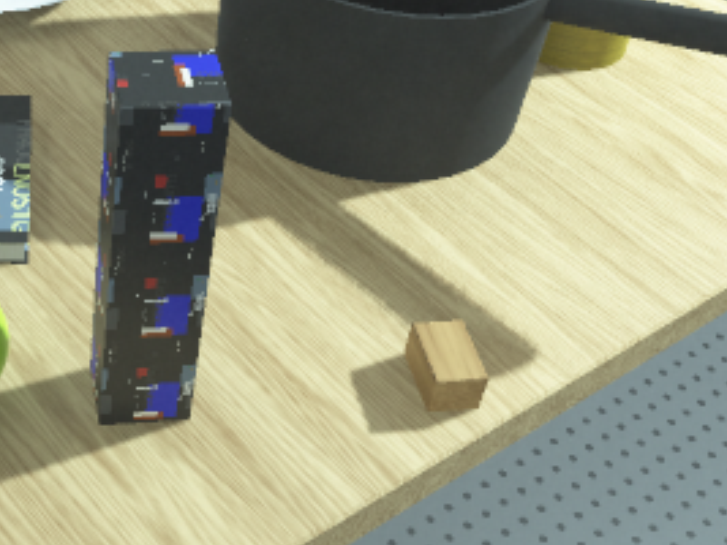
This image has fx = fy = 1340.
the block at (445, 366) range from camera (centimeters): 66
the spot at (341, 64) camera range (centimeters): 74
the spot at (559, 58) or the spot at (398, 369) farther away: spot at (559, 58)
